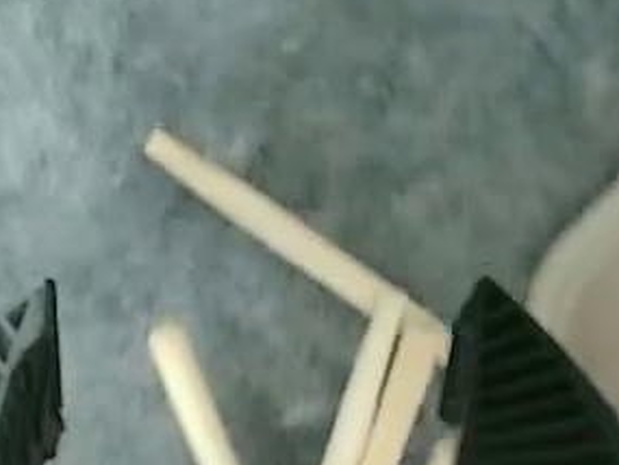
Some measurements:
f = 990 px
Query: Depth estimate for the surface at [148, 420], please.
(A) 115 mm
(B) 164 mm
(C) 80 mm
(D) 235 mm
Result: (B) 164 mm
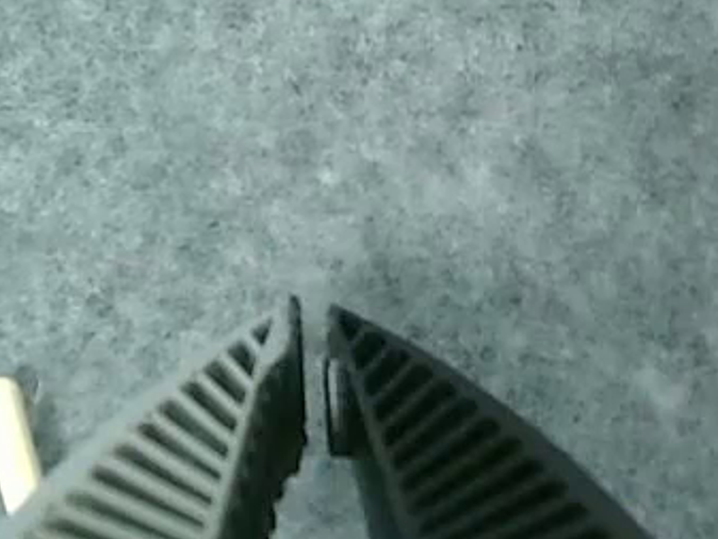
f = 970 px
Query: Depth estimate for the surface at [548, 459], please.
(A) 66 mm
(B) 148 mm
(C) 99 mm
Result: (C) 99 mm
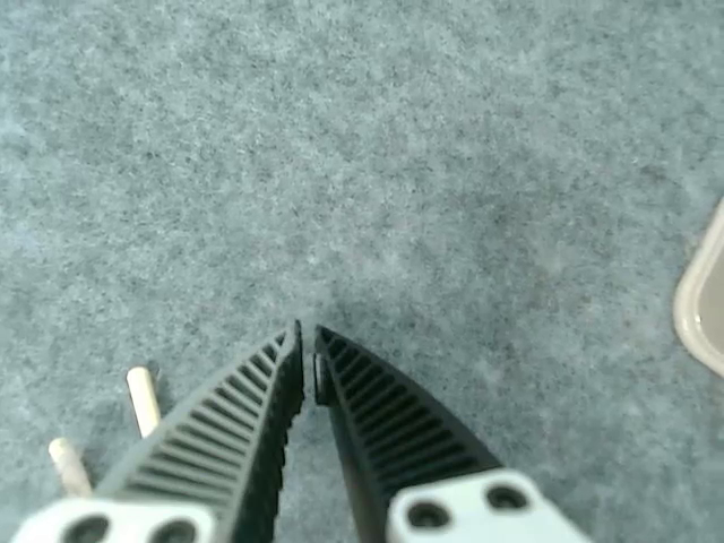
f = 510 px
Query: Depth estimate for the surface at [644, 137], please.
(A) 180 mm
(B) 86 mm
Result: (A) 180 mm
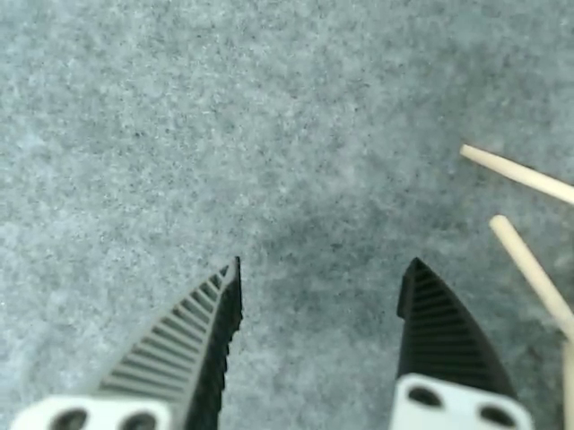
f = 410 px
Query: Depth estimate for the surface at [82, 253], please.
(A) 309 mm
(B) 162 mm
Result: (B) 162 mm
